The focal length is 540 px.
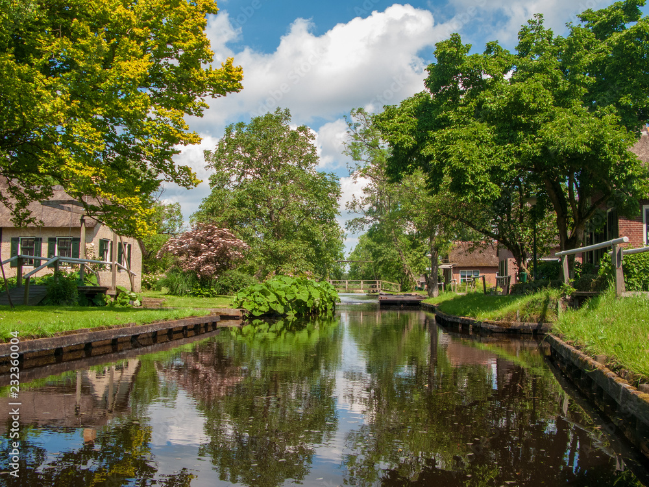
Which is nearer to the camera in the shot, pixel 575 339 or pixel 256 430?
pixel 256 430

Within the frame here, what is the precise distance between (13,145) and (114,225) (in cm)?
379

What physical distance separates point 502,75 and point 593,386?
15.4m

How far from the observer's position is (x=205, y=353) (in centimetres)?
1207

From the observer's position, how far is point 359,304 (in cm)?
4366

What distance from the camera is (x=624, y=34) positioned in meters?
19.4

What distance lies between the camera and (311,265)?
1582 inches

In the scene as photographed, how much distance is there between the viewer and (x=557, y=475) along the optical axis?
462 centimetres

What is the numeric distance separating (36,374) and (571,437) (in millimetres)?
7862

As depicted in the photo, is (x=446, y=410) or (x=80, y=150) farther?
(x=80, y=150)

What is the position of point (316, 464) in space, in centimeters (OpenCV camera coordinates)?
(-7, 197, 480)

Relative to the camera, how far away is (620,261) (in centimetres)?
1015

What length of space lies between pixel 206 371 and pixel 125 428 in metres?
3.79

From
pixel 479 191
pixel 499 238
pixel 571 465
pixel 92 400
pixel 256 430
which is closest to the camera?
pixel 571 465

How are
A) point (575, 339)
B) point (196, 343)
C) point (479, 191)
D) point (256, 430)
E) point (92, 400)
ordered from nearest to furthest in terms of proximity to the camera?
point (256, 430) < point (92, 400) < point (575, 339) < point (196, 343) < point (479, 191)

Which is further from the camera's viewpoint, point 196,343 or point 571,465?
point 196,343

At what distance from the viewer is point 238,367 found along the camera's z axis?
9945mm

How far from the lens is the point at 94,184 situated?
1631 cm

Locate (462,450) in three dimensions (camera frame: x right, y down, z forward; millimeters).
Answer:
(1338, 2012, 5219)

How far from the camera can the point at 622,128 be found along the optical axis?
18.4m

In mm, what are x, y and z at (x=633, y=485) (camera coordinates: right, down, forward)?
(2551, 1999, 4445)

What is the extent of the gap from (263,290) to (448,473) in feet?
63.5

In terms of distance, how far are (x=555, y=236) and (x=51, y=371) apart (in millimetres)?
26871
